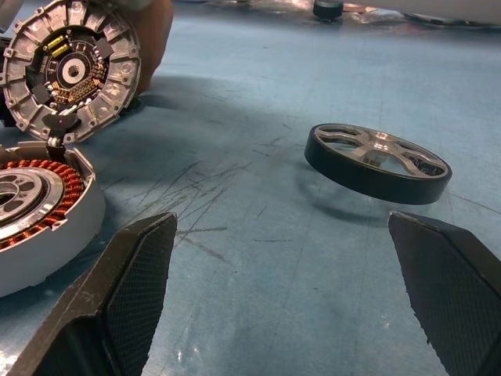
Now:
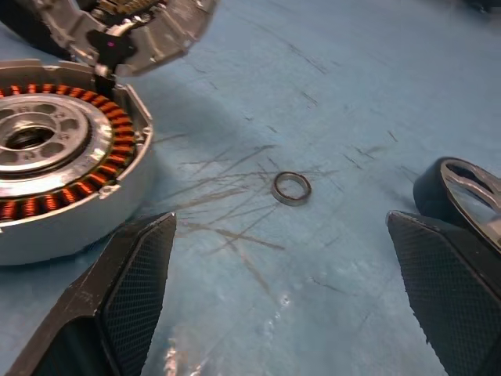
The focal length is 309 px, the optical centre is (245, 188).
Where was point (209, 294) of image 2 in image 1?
[178, 278]
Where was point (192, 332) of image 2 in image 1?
[174, 306]
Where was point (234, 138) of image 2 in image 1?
[164, 167]
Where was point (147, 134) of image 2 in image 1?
[90, 179]
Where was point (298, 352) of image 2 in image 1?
[258, 290]
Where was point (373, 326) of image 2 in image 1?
[308, 254]
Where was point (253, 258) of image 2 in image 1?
[204, 242]
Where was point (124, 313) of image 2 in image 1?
on the gripper
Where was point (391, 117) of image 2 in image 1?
[282, 114]
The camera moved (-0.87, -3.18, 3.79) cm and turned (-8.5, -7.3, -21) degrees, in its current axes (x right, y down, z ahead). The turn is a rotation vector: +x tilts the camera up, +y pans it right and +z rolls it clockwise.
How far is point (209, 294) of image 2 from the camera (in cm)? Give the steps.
Match in image 1: (178, 278)
Lens distortion: small
Without the rotation = (178, 278) rotated by (8.5, 7.3, 21) degrees = (201, 208)
Shift in y = 208 − 294 = -86 px
Pixels from centre = 208 − 188 = 20 px
Depth = (focal length × move down − pixels from centre × move ahead) / shift = (309 × (-3.18) − 20 × 3.79) / (-86) = (-982.62 − 75.8) / (-86) = -1058.42 / (-86) = 12.3 cm
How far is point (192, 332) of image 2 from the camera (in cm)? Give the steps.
Match in image 1: (174, 306)
Lens distortion: small
Without the rotation = (174, 306) rotated by (8.5, 7.3, 21) degrees = (189, 231)
Shift in y = 231 − 332 = -101 px
Pixels from centre = 231 − 188 = 43 px
Depth = (focal length × move down − pixels from centre × move ahead) / shift = (309 × (-3.18) − 43 × 3.79) / (-101) = (-982.62 − 162.97) / (-101) = -1145.59 / (-101) = 11.3 cm
